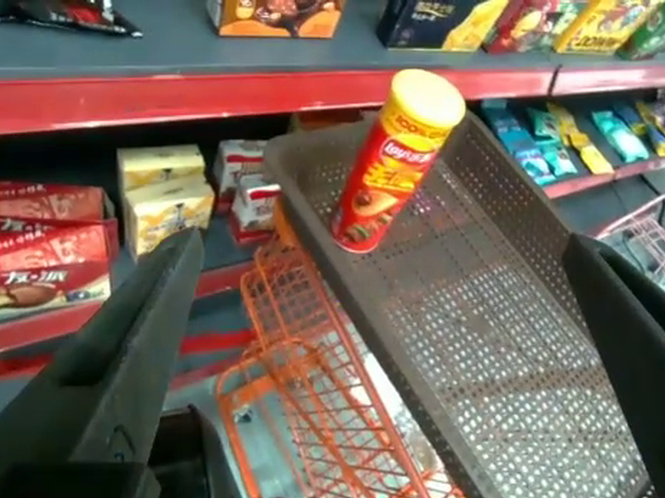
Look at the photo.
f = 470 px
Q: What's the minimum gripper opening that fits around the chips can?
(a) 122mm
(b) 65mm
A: (b)
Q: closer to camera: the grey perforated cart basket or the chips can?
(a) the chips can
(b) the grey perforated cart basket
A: (a)
